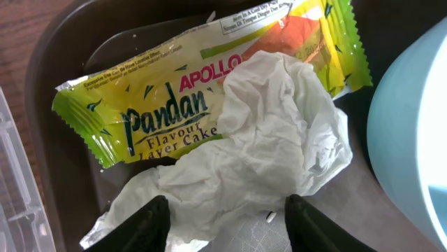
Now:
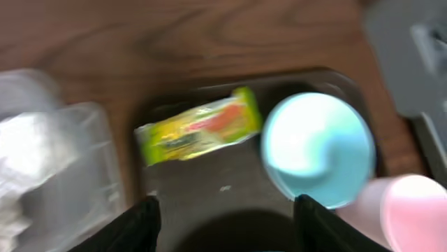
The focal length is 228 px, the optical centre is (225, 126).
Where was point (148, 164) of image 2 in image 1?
[102, 165]
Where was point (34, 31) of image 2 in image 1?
out of view
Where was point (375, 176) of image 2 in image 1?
out of view
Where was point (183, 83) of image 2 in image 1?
out of view
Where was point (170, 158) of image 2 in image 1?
[142, 157]
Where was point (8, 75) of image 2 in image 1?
out of view
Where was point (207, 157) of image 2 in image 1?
hidden
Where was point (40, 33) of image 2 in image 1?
out of view
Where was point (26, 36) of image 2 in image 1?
out of view
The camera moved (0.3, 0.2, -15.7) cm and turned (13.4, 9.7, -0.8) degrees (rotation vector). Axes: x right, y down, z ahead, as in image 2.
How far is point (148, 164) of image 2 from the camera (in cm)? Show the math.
Match in image 1: (102, 165)
Lens distortion: small
Corrected for the turn = (102, 165) rotated by (-13.4, -9.7, 0.8) degrees = (33, 230)
Disparity in x = 33 - 148 = -115 px
Pixels from centre = 33 - 225 = -192 px
Depth = (focal length * move right - pixels from centre * move ahead) / disparity = (228 * 0.3 - (-192) * (-15.7)) / (-115) = (68.4 - 3014.4) / (-115) = -2946 / (-115) = 25.6 cm
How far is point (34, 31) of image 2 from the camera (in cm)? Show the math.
Match in image 1: out of view, so can't triangulate
Estimated depth ~ 26.9 cm
